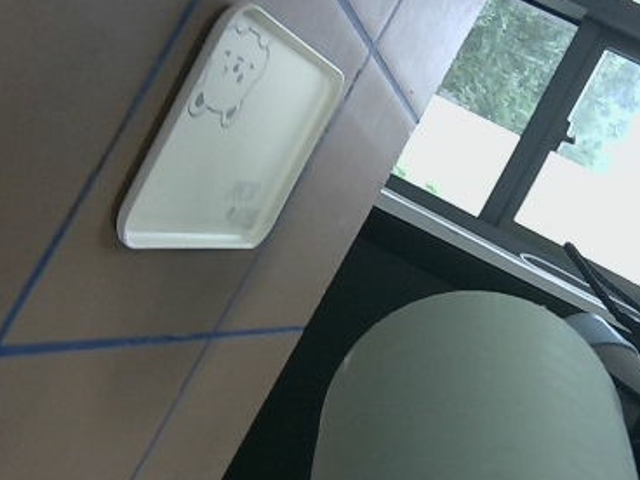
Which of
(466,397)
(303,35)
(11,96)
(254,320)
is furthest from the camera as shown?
(254,320)

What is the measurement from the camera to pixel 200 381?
103.7cm

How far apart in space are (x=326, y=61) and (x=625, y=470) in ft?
2.40

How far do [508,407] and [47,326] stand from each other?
0.57 meters

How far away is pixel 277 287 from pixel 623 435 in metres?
0.98

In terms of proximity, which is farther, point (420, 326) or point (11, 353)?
point (11, 353)

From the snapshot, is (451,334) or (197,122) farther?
(197,122)

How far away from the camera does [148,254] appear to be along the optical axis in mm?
737

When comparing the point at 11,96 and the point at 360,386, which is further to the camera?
the point at 11,96

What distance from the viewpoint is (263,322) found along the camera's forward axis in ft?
3.77

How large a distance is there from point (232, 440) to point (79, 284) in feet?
2.35

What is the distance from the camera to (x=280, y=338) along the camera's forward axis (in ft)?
4.16

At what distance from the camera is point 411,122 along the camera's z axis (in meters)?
1.33

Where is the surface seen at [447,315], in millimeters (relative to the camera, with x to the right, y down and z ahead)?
(25, 15, 159)

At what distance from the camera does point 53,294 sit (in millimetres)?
635

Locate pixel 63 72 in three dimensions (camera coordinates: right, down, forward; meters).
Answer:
(-0.156, -0.103, 0.515)

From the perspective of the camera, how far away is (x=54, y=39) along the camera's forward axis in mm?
494

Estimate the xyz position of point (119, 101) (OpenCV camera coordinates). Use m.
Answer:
(-0.139, -0.097, 0.581)

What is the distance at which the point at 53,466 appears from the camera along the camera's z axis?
787 millimetres

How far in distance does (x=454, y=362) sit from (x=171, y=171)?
0.57 m

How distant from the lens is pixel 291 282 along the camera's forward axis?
1.17m

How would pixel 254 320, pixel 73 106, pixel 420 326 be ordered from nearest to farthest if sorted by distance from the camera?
1. pixel 420 326
2. pixel 73 106
3. pixel 254 320

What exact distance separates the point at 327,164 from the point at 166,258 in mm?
337
